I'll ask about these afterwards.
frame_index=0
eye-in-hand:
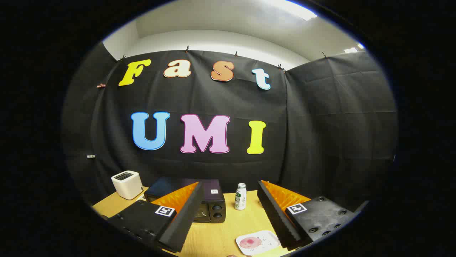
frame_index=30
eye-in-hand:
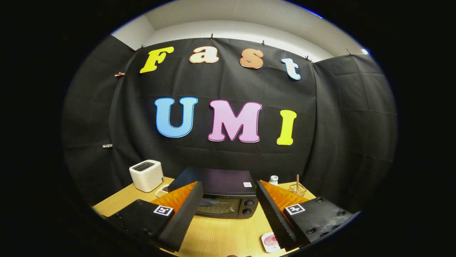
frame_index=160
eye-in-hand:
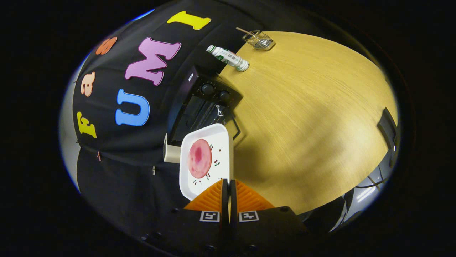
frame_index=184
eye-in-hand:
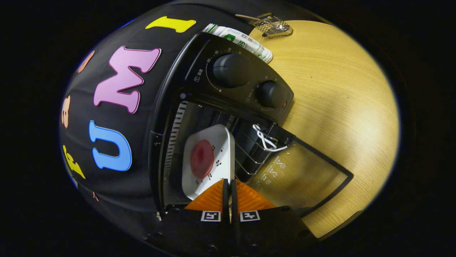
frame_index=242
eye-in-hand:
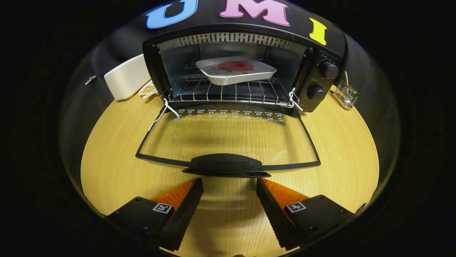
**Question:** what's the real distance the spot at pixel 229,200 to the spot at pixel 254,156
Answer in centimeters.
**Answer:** 8.6

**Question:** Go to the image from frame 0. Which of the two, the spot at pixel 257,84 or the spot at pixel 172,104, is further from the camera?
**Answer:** spot at pixel 257,84

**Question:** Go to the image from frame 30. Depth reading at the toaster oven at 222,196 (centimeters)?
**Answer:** 32.2

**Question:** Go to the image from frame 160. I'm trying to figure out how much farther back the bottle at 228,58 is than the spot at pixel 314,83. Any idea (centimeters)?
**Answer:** 15.1

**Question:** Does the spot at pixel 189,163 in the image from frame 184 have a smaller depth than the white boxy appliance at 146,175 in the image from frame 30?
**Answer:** yes

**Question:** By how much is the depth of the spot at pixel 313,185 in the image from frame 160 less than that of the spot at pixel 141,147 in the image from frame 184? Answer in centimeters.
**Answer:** 29.8

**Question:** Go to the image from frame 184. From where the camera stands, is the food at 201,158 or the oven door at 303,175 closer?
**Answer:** oven door

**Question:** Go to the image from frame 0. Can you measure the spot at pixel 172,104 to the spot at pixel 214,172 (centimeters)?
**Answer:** 65.9

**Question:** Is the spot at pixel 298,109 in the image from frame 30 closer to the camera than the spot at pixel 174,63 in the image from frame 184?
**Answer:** no

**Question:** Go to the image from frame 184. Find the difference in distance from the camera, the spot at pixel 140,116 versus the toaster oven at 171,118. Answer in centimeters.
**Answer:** 33.8

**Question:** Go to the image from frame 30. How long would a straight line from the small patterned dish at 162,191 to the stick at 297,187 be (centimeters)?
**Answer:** 75.1

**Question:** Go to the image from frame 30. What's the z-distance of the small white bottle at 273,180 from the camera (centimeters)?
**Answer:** 47.0

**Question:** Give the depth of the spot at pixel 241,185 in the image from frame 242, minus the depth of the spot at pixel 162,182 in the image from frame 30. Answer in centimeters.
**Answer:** -43.4

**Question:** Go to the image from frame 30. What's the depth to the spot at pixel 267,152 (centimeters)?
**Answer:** 84.1

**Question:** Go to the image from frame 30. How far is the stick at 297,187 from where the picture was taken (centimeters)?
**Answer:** 51.6

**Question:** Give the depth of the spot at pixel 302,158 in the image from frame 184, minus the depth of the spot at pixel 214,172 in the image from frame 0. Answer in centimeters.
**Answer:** -67.1

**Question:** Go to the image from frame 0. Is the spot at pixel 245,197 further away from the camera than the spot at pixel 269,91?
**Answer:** no

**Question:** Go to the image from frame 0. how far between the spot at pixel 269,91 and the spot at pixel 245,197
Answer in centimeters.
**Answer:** 107.8

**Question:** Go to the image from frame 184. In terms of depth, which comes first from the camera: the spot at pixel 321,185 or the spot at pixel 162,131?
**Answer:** spot at pixel 162,131

